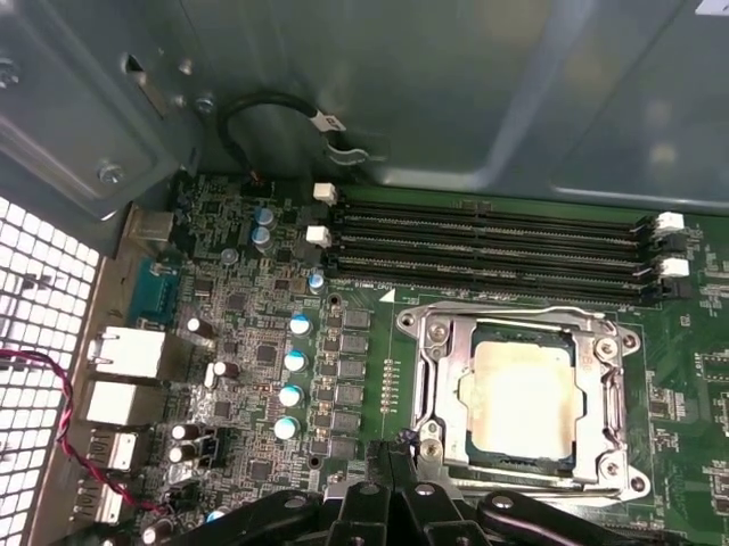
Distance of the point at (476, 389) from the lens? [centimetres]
18.0cm.
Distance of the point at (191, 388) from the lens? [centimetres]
18.9cm.
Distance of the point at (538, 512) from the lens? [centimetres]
9.8cm.
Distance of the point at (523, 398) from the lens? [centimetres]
17.8cm.
